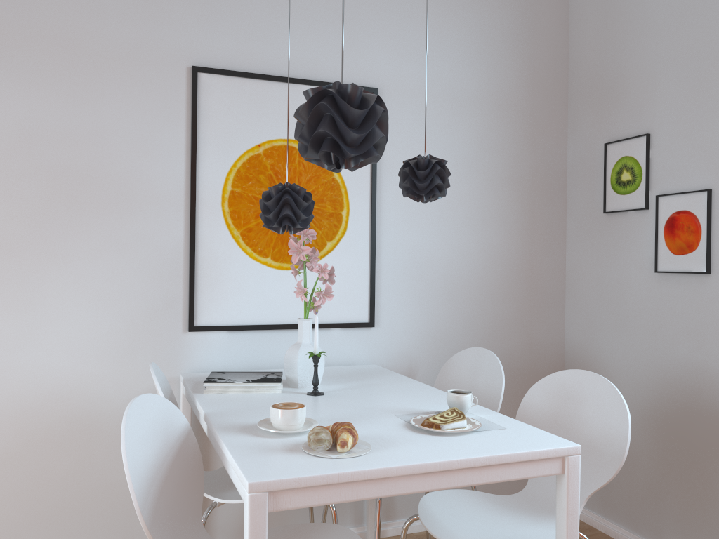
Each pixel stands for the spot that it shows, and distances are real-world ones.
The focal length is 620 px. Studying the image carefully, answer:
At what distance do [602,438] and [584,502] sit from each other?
0.65 ft

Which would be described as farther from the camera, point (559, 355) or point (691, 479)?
point (559, 355)

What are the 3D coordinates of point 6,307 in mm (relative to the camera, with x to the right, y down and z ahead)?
(-1207, 163, 2248)

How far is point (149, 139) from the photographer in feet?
7.94

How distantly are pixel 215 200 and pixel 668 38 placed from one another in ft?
6.46

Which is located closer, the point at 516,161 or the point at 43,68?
the point at 43,68

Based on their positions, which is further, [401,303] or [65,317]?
[401,303]

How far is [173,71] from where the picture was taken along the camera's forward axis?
245cm

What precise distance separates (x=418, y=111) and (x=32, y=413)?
201 cm

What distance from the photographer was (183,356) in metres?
2.47

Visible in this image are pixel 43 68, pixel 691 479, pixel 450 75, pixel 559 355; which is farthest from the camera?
pixel 559 355

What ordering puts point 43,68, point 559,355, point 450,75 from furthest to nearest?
point 559,355 → point 450,75 → point 43,68

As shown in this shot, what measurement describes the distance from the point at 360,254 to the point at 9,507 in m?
1.65

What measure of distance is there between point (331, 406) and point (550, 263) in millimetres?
1638

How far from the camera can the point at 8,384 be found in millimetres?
2251

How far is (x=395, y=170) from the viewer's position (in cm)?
279

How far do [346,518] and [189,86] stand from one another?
6.34 feet

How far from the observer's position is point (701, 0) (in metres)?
2.42

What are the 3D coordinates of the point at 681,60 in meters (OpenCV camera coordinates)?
(1.37, -0.81, 2.50)

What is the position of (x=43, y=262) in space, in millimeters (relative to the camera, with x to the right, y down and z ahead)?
(-1095, -2, 2289)

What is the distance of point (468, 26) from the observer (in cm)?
292

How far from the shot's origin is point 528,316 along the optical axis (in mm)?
3040

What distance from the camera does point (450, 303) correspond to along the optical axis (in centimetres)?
289
